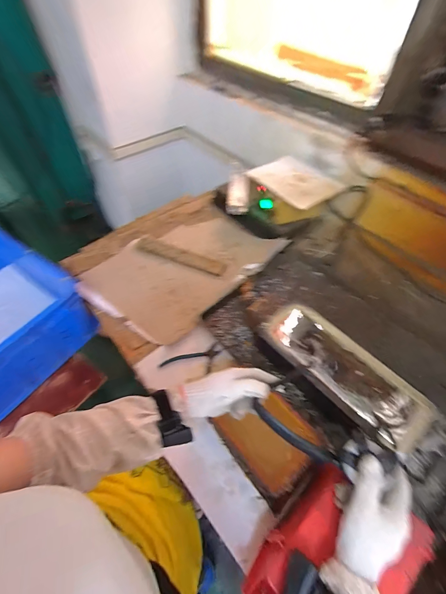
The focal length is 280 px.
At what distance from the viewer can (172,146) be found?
4.865ft

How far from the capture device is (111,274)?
85.5 centimetres

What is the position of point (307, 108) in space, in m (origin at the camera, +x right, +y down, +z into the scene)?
(0.296, -0.659, 0.983)

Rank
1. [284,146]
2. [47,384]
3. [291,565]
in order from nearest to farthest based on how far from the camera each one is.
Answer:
[291,565], [47,384], [284,146]

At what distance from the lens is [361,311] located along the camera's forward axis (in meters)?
0.75

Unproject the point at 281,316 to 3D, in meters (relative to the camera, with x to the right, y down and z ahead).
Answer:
(0.135, 0.046, 0.657)

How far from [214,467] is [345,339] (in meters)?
0.38

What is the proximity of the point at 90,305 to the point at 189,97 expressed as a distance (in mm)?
1088

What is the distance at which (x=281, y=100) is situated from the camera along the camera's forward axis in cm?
102.7

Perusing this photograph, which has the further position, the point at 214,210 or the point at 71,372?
the point at 214,210

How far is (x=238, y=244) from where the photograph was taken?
0.95 metres

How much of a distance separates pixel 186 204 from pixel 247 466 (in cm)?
87.9

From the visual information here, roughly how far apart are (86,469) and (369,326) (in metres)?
0.67

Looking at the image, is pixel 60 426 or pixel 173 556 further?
pixel 173 556

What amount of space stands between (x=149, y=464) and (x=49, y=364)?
0.41 meters

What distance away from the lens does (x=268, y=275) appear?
84.8cm

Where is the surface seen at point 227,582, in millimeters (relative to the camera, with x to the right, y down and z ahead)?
(16, 949, 936)

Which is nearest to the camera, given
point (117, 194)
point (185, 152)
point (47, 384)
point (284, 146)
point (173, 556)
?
point (173, 556)

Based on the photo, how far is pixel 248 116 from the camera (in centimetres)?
118.0

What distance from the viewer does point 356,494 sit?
36.9cm

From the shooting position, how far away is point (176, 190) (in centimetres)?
183.6

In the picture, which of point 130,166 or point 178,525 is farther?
point 130,166

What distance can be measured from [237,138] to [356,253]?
0.81 m
